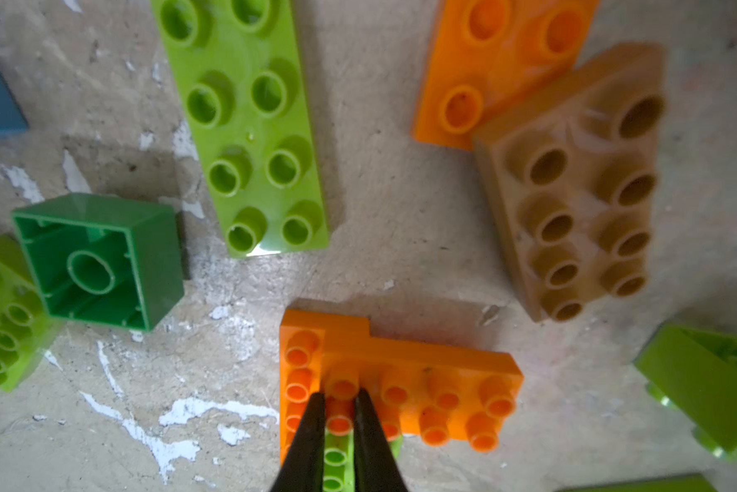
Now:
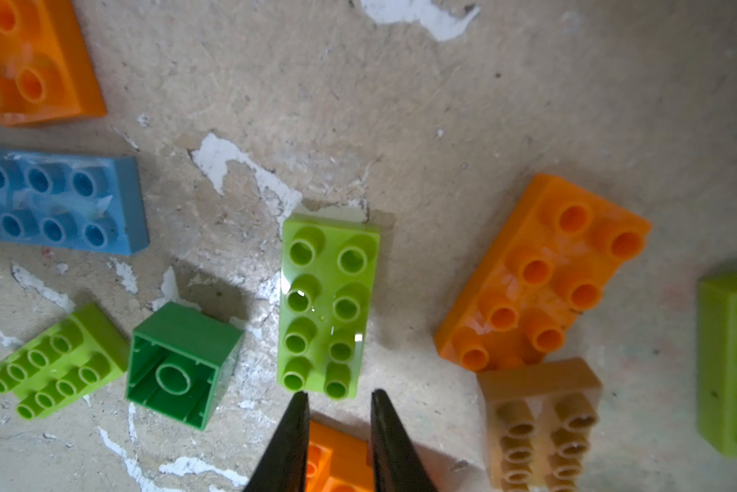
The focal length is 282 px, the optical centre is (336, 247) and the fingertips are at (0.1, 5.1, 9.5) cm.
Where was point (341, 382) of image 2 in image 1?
[299, 217]
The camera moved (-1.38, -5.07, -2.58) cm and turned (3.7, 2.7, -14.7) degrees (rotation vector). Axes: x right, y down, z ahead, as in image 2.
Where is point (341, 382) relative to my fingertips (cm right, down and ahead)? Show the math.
In image 1: (299, 217)
Lens distortion: small
Corrected for the turn = (299, 217) rotated by (-3.7, -2.7, 14.7) degrees = (292, 225)
Parallax in y = 225 - 382 = -157 px
Pixels from centre = 225 - 247 = -22 px
Depth = (focal length * move down - pixels from centre * move ahead) / parallax = (282 * (-5.07) - (-22) * (-2.58)) / (-157) = (-1429.74 - 56.76) / (-157) = -1486.5 / (-157) = 9.5 cm
Right of the camera: about 0.1 cm
Down from the camera: about 4.2 cm
From the fingertips = (right, down, depth) - fingertips = (0.1, 4.2, 9.5) - (0.1, 5.1, 9.5) = (0.0, -0.9, 0.0) cm
Between the fingers? yes
